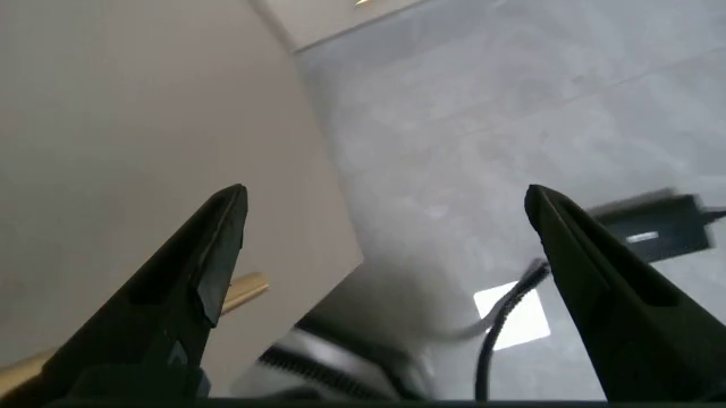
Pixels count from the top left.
What's the distance to the spot at pixel (622, 47) from the camera position? Measure in cm. Leave out the unit.

70.2

How far away does the spot at pixel (382, 127) sit from the point where this was shot? Measure in cm. Leave out the unit.

77.3

Find the real distance, not the image one, between the spot at pixel (622, 47) and the spot at pixel (570, 330). Measure in cm. Leave out the unit.

54.7

distance from camera to the spot at pixel (365, 201)? Measure in cm. Leave out the unit.

77.0

How far is the spot at pixel (660, 109) from where the picture was taken? Measure in cm. Leave out the unit.

68.4

So how far is the spot at pixel (458, 329) from the spot at pixel (660, 109)? Measure in cm. Leave out the unit.

56.2

